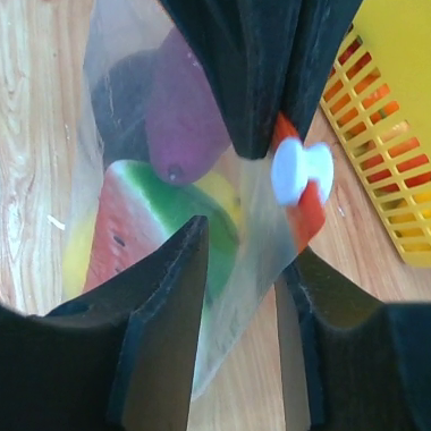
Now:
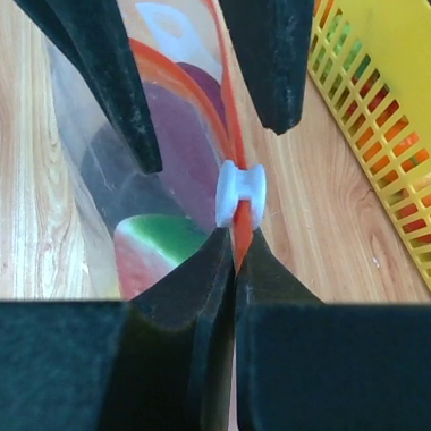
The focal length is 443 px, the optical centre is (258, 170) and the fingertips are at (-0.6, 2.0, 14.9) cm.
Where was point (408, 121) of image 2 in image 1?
[380, 74]
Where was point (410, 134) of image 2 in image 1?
[380, 86]
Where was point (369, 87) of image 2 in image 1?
[342, 42]
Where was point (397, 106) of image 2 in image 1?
[369, 58]
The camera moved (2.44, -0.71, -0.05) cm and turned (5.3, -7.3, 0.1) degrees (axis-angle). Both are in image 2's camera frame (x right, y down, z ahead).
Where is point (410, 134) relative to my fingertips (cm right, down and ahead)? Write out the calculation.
In image 1: (380, 86)
Lens distortion: small
Without the rotation = (380, 86) rotated by (-5.3, 7.3, -0.1) degrees = (441, 125)
Disparity in x = 441 − 410 = 31 px
Pixels from centre = 441 − 258 = 183 px
Depth = (focal length × move right − pixels from centre × move ahead) ÷ disparity = (443 × 2.44 − 183 × (-0.05)) ÷ 31 = (1080.92 − (-9.15)) ÷ 31 = 1090.07 ÷ 31 = 35.2 cm
Right of the camera = (x − centre x) × depth ÷ focal length = (410 − 258) × 35.2 ÷ 443 = 12.1 cm
Down from the camera = (y − centre y) × depth ÷ focal length = (134 − 170) × 35.2 ÷ 443 = -2.9 cm
Offset = (right, down, depth) − fingertips = (12.1, -2.9, 35.2) − (-0.6, 2.0, 14.9) = (12.7, -4.9, 20.3) cm
Is that point where the fingertips would close? no
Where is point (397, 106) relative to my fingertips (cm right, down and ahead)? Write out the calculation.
In image 1: (369, 58)
Lens distortion: small
Without the rotation = (369, 58) rotated by (-5.3, 7.3, -0.1) degrees = (428, 97)
Disparity in x = 428 − 397 = 31 px
Pixels from centre = 428 − 258 = 170 px
Depth = (focal length × move right − pixels from centre × move ahead) ÷ disparity = (443 × 2.44 − 170 × (-0.05)) ÷ 31 = (1080.92 − (-8.5)) ÷ 31 = 1089.42 ÷ 31 = 35.1 cm
Right of the camera = (x − centre x) × depth ÷ focal length = (397 − 258) × 35.1 ÷ 443 = 11.0 cm
Down from the camera = (y − centre y) × depth ÷ focal length = (106 − 170) × 35.1 ÷ 443 = -5.1 cm
Offset = (right, down, depth) − fingertips = (11.0, -5.1, 35.1) − (-0.6, 2.0, 14.9) = (11.6, -7.1, 20.2) cm
Is that point where the fingertips would close? no
